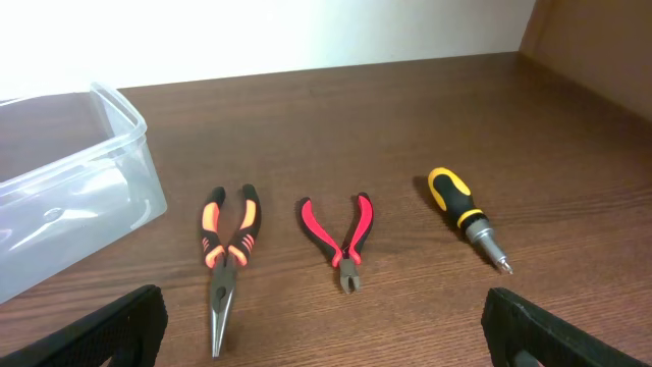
relative depth the point at column 242, row 135 wrt the point at column 316, row 219 = 11.8 cm
relative depth the point at column 101, row 246 wrt the point at column 276, row 320 = 4.7 cm
relative depth the point at column 217, row 307 wrt the point at column 597, row 345 = 18.0 cm
depth of the point at column 20, row 322 = 24.5 cm
spatial distance the point at column 20, row 322 to the point at column 316, row 219 = 24.2 cm
the point at column 217, row 307 distance from the point at column 242, row 135 = 25.3 cm
